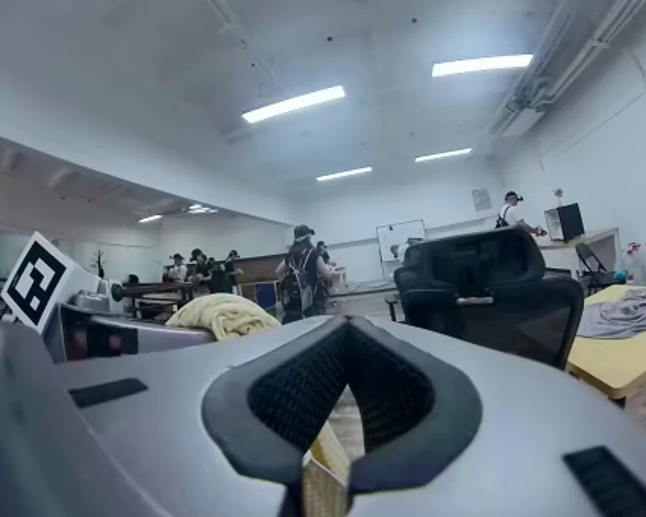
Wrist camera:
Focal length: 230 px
From the lens, the spot at pixel 273,26 is about 1.83 m away.
The scene depth at the spot at pixel 499,88 is 2.62 m.
In this image, the depth of the spot at pixel 382,252 is roughly 5.61 m.
The depth of the spot at pixel 276,125 is 3.79 m.
The distance of the spot at pixel 273,26 from the spot at pixel 405,114 is about 2.85 m.
From the spot at pixel 305,87 to the spot at pixel 445,188 it is 4.19 m.
From the spot at pixel 382,252 to the spot at pixel 276,125 it is 3.80 m.
The distance from the camera to the spot at pixel 305,87 is 2.90 m.
